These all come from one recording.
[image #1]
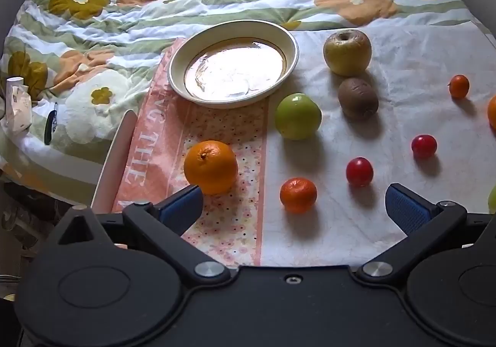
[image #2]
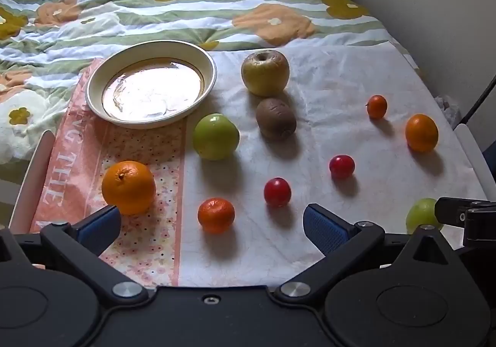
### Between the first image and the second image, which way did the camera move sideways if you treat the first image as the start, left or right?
right

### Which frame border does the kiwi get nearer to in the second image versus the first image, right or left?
left

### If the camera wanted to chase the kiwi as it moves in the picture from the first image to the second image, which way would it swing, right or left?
left

